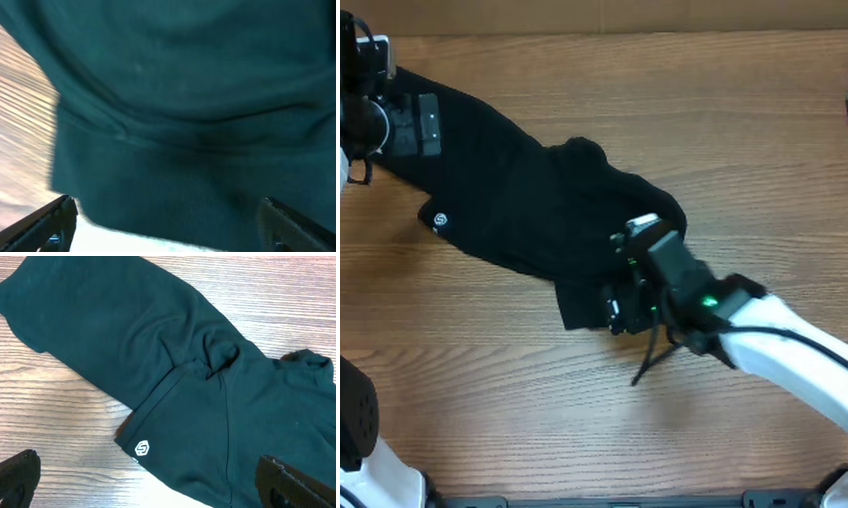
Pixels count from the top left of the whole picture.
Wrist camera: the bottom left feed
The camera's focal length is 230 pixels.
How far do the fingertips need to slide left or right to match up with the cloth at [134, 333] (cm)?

1.9 cm to the left

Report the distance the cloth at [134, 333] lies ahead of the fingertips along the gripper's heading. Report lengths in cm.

22.5 cm

